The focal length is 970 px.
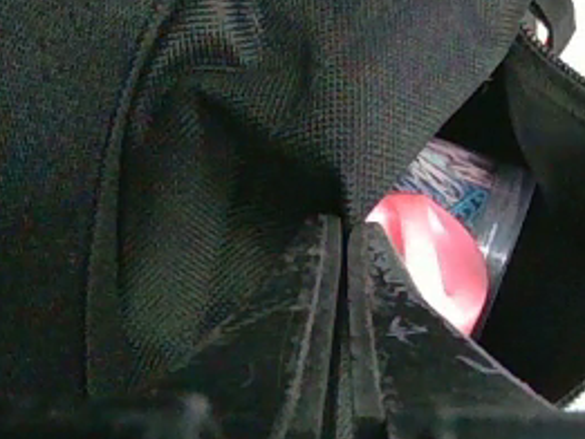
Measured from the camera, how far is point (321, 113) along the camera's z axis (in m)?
0.157

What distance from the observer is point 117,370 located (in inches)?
6.79

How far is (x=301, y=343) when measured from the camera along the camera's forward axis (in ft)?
0.316

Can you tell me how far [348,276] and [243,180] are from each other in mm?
57

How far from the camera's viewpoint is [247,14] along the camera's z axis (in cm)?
16.2

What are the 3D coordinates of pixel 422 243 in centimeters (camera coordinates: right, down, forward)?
(3.3, 0.5, 24.0)

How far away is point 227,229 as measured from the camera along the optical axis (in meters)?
0.174

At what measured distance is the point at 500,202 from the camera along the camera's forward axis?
0.923ft

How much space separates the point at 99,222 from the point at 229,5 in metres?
0.041

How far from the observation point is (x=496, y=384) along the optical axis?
8.7 centimetres

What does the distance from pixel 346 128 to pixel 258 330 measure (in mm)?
61

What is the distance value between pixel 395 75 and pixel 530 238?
0.138m

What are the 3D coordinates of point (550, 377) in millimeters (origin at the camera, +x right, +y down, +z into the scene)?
(67, 40, 250)

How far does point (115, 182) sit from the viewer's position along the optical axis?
16.1 centimetres

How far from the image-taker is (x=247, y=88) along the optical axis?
0.163m

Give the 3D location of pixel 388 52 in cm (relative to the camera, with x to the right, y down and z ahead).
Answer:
(1.6, -2.8, 16.0)
